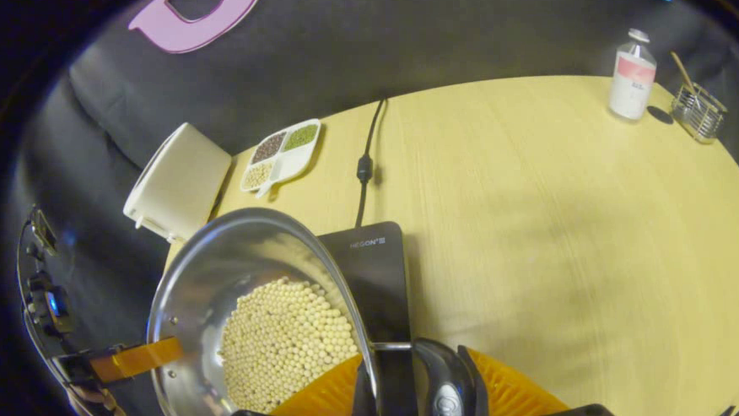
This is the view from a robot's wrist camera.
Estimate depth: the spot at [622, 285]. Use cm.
The spot at [622, 285] appears at a camera distance of 16.2 centimeters.

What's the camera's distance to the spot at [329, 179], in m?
The distance from the camera to the spot at [329, 179] is 0.386 meters.

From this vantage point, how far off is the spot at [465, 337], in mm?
The spot at [465, 337] sits 203 millimeters from the camera.

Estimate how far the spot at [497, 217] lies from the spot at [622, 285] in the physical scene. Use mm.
The actual distance between the spot at [622, 285] and the spot at [497, 217] is close to 158 millimeters.

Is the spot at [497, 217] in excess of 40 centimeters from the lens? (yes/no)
No

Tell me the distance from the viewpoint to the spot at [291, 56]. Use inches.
In camera coordinates, the spot at [291, 56] has a depth of 15.2 inches.

